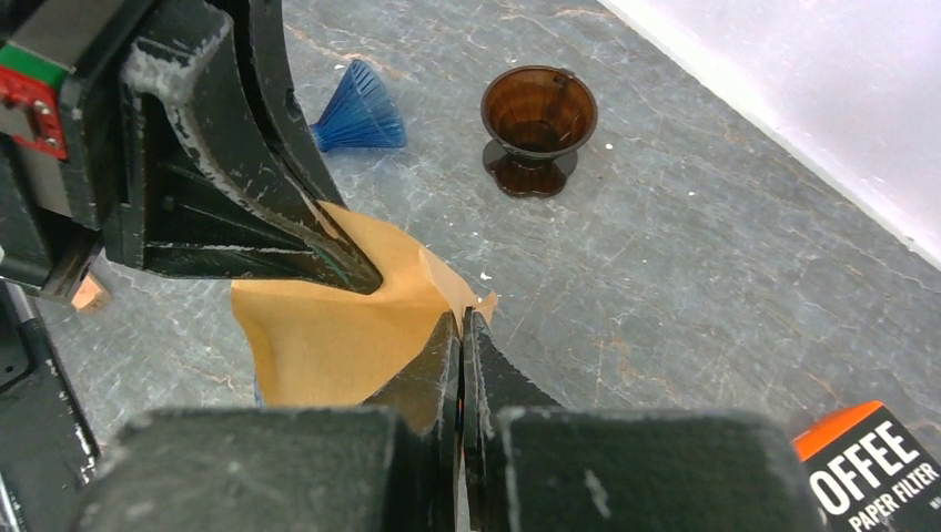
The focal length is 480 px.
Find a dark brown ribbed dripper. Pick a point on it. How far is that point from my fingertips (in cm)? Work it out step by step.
Where the fingertips would meet: pixel (463, 321), depth ≈ 15.0 cm
Dark brown ribbed dripper: pixel (537, 104), depth ≈ 47.7 cm
Forward = object depth - fingertip depth = 47.7 - 15.0 = 32.7 cm
Right of the fingertips ≈ 7.1 cm
Down from the fingertips ≈ -17.9 cm
Distance = √(forward² + right² + down²) = √(32.7² + 7.1² + (-17.9)²) = 37.9 cm
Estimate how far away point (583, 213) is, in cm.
48.3
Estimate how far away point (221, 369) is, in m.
0.42
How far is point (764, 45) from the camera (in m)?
0.50
